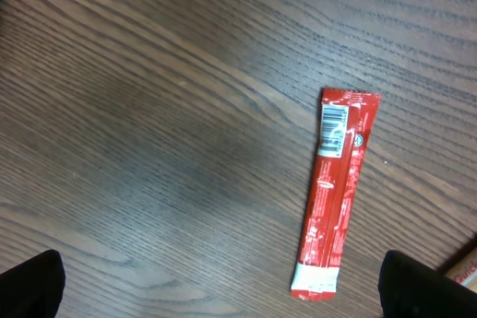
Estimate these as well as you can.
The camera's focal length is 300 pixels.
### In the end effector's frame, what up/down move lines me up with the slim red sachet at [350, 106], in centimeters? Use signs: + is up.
2.1

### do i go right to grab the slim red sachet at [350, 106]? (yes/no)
Yes

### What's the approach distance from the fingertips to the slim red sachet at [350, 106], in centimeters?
11.3

